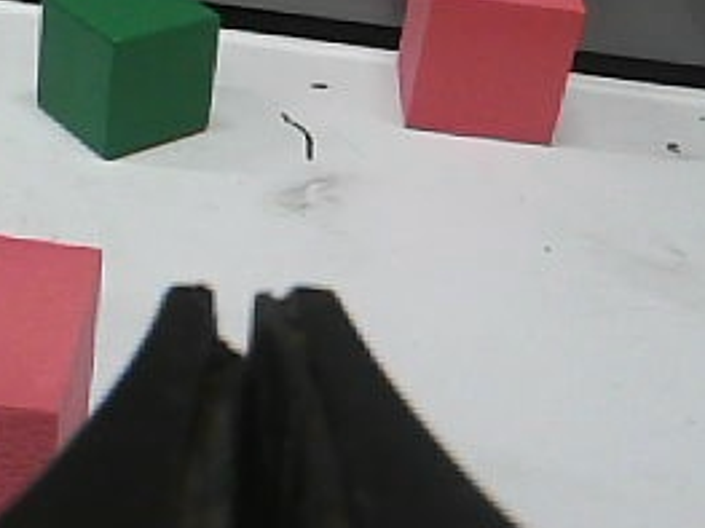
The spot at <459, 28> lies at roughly 49.8 centimeters from the camera.
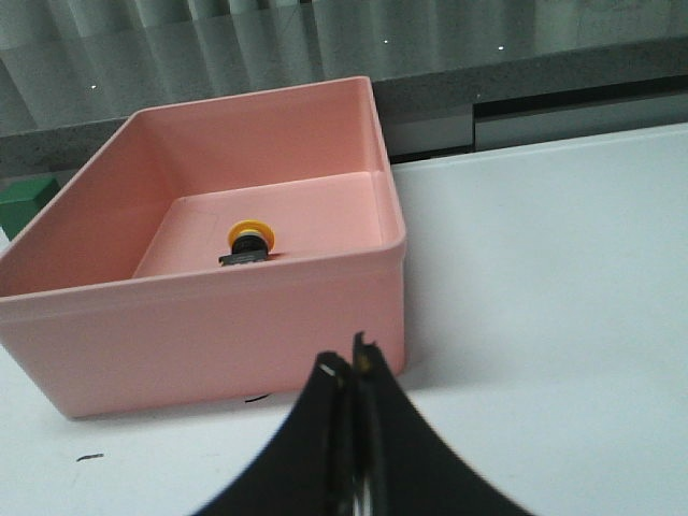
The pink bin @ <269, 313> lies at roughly 28.6 centimeters from the camera.
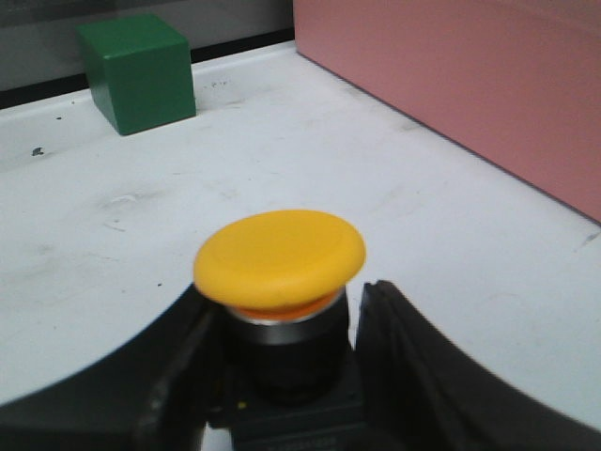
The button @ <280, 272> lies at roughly 9.5 centimeters from the camera.
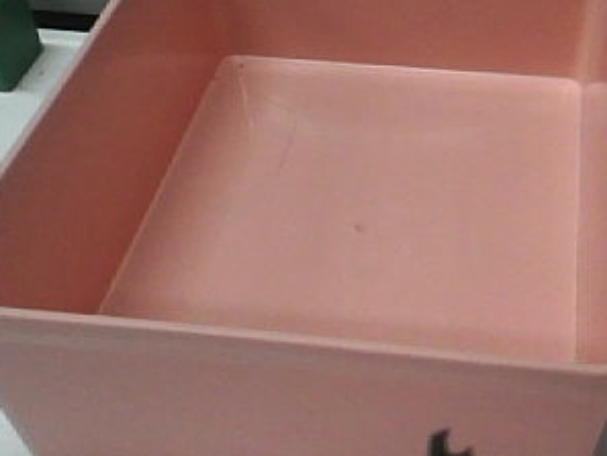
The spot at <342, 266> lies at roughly 48.4 centimeters from the camera.
